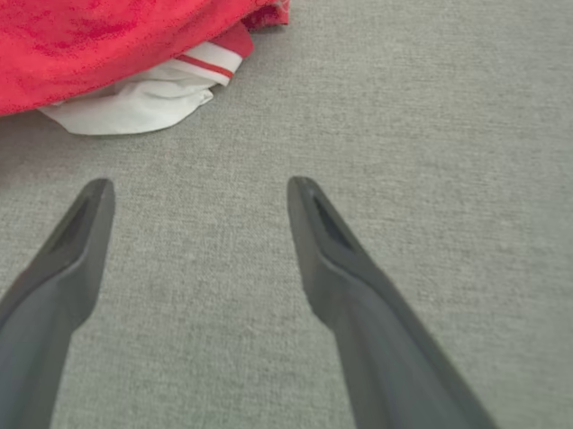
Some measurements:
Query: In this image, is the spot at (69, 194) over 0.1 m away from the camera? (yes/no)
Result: yes
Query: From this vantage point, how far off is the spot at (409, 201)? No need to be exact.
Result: 20 cm
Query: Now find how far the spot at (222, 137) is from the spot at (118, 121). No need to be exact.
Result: 5 cm
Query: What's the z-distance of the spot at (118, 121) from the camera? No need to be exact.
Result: 20 cm
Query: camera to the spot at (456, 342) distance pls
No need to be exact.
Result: 17 cm
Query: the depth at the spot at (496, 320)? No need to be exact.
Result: 18 cm
